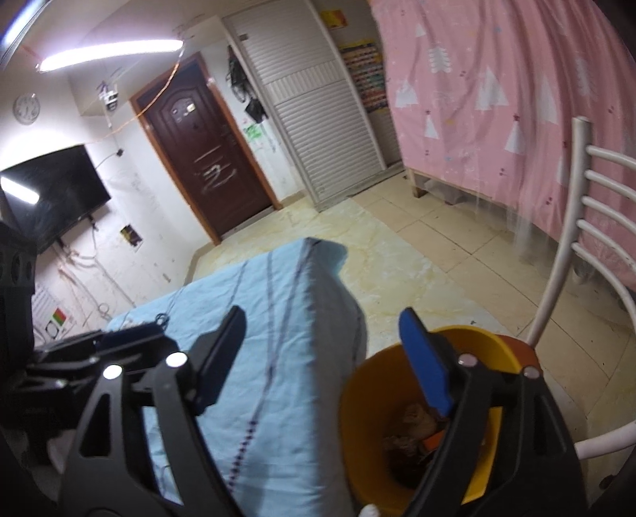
Q: Work out which of the spot at pixel x=339, y=213 and the spot at pixel x=415, y=235 is closer to the camera. Answer in JSON.
A: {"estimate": "spot at pixel x=415, y=235"}
Q: Report the depth value at the spot at pixel x=136, y=239. (Unit: cm) Answer in JSON.
A: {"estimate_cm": 164}
Q: Find the depth of the spot at pixel x=239, y=232. (Unit: cm) Answer in JSON.
A: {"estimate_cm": 271}
Q: Who is nearer to the camera, the spot at pixel x=451, y=372 or the spot at pixel x=465, y=170? Answer in JSON.
A: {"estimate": "spot at pixel x=451, y=372"}
Q: Report the depth value at the spot at pixel x=157, y=244. (Unit: cm) Answer in JSON.
A: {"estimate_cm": 197}
